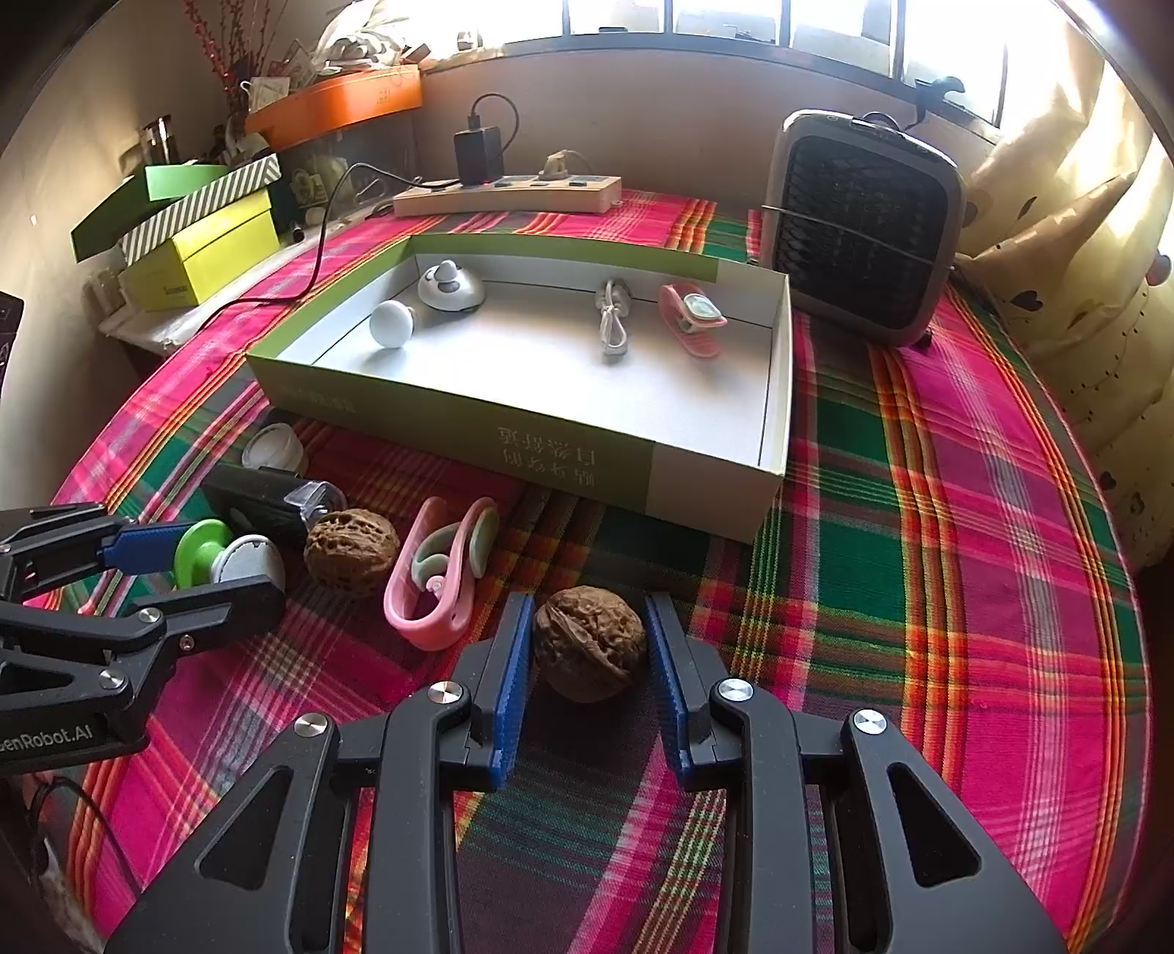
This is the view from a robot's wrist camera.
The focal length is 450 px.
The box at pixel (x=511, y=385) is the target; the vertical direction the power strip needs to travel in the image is down.
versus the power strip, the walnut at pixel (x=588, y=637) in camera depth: closer
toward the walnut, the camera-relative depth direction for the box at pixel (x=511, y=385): closer
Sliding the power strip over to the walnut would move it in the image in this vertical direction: down.
